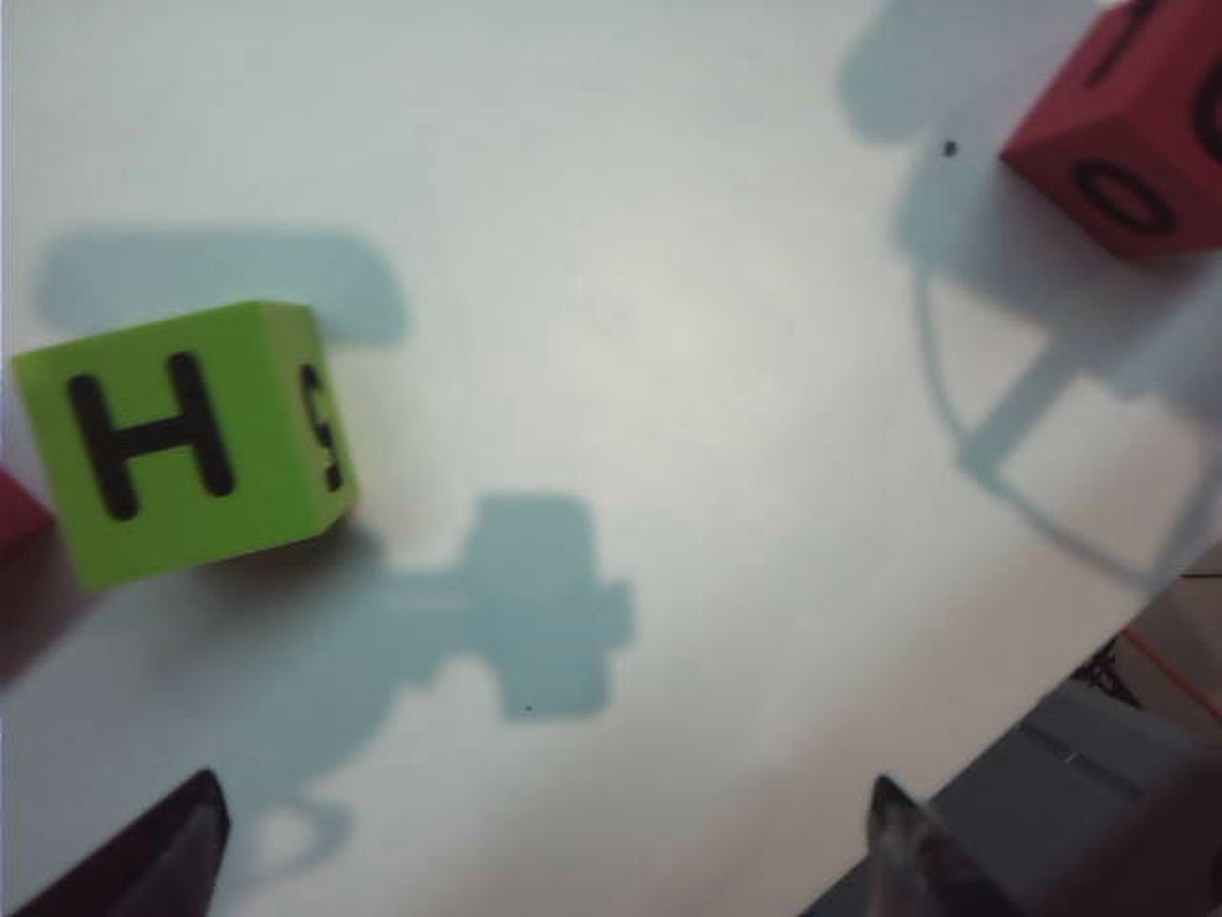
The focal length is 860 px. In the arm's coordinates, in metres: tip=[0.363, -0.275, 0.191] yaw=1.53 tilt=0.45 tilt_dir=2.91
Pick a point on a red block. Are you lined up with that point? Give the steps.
Red block: pixel (1121, 138)
Going straight down, the gripper lands at: (543, 559)
Offset right in the image ≈ 0.132 m
Offset up in the image ≈ 0.109 m
Image right, in the arm's axes = (cos(yaw), sin(yaw)) = (cos(1.53), sin(1.53)) = (0.041, 0.999)
Image up, in the arm's axes = (-sin(yaw), cos(yaw)) = (-0.999, 0.041)
Move = offset right × image right + offset up × image up = 0.132 × (0.041, 0.999) + 0.109 × (-0.999, 0.041) = (-0.103, 0.136) m
Target = tip + move = (0.363, -0.275) + (-0.103, 0.136) = (0.260, -0.139) m
Length of the move = √((-0.103)² + 0.136²) = 0.171 m
Lined up (within 0.02 m)? 0.171 ≥ 0.02, so no
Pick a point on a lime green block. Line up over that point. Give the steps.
Lime green block: pixel (193, 444)
Going straight down, the gripper lands at: (543, 559)
Offset right in the image ≈ -0.073 m
Offset up in the image ≈ 0.034 m
Image right, in the arm's axes = (cos(yaw), sin(yaw)) = (cos(1.53), sin(1.53)) = (0.041, 0.999)
Image up, in the arm's axes = (-sin(yaw), cos(yaw)) = (-0.999, 0.041)
Move = offset right × image right + offset up × image up = -0.073 × (0.041, 0.999) + 0.034 × (-0.999, 0.041) = (-0.037, -0.072) m
Target = tip + move = (0.363, -0.275) + (-0.037, -0.072) = (0.326, -0.347) m
Length of the move = √((-0.037)² + (-0.072)²) = 0.081 m
Lined up already (within 0.02 m)? 0.081 ≥ 0.02, so no
